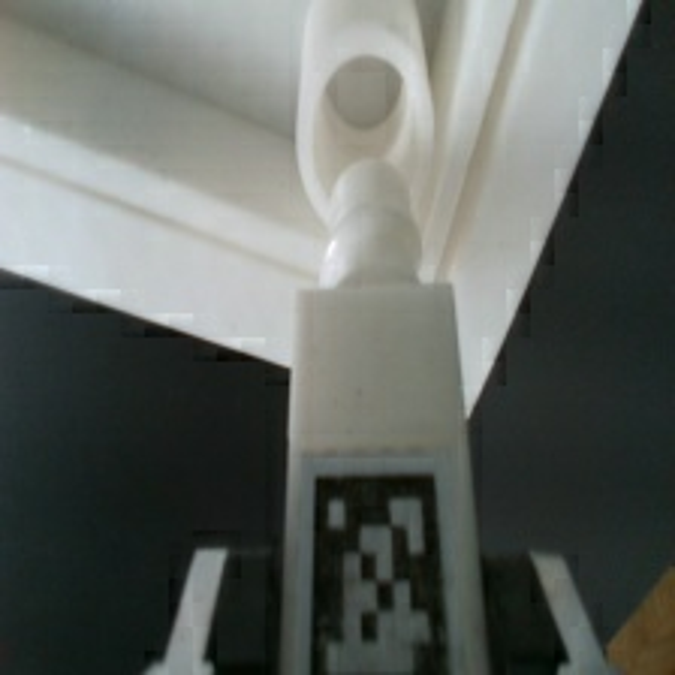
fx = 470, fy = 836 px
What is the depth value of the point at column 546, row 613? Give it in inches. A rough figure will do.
~3 in
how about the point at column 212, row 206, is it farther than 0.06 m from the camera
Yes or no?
yes
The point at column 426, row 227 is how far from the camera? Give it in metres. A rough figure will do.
~0.13 m
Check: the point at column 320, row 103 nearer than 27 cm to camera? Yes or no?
yes
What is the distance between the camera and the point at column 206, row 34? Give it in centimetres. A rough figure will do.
~13 cm
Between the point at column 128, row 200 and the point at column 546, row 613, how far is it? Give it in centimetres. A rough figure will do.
~11 cm
